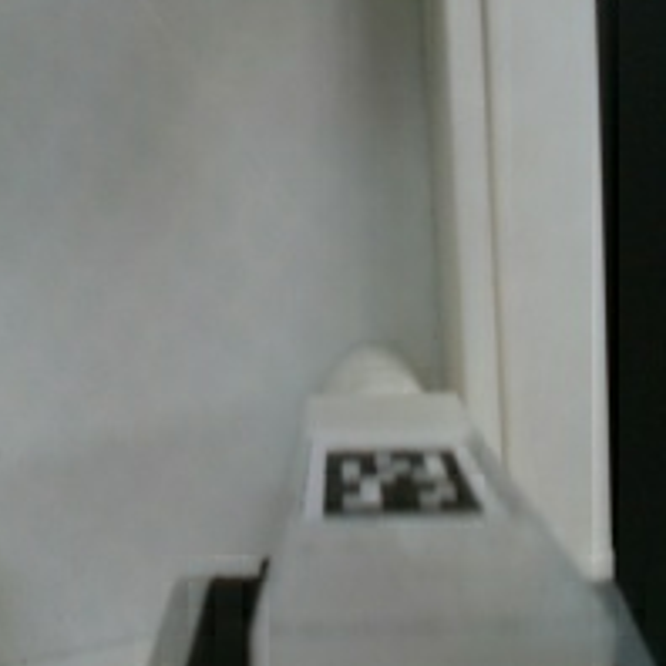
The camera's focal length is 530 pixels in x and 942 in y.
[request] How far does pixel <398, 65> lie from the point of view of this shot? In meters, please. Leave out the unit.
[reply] 0.128
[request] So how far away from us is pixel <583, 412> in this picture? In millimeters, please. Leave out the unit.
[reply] 107
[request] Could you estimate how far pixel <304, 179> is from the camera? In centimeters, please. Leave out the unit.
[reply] 13.1
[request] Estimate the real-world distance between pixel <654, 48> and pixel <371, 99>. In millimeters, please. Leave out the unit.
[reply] 70
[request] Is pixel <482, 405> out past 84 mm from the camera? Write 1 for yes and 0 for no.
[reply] 1
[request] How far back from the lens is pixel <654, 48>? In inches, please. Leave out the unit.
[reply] 5.0
